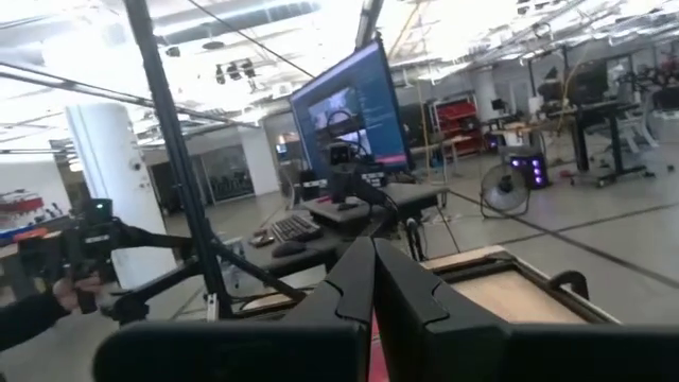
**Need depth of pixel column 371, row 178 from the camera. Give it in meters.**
0.786m

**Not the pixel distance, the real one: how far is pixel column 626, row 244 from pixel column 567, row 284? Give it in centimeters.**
285.8cm

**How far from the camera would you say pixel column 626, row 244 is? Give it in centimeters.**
281.6cm

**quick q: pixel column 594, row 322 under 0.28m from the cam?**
no

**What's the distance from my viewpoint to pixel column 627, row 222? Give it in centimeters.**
320.7cm

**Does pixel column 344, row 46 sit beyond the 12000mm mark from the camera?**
no

